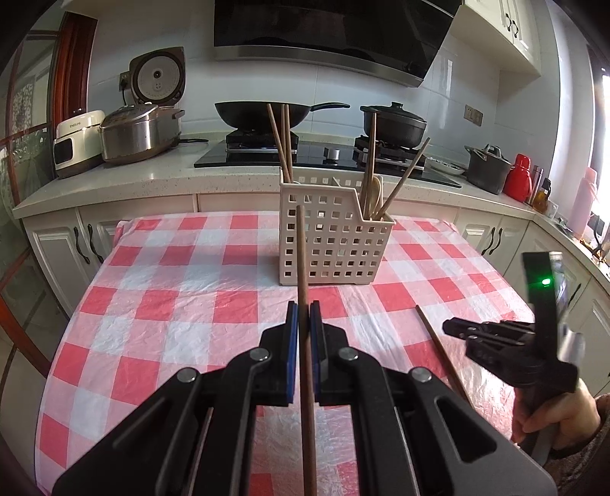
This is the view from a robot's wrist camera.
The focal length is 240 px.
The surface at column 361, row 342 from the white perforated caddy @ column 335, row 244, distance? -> 12.4 cm
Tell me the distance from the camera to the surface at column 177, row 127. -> 68.4 cm
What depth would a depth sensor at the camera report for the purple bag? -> The camera can't see the purple bag from here.
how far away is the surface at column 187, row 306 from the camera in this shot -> 27.3 cm
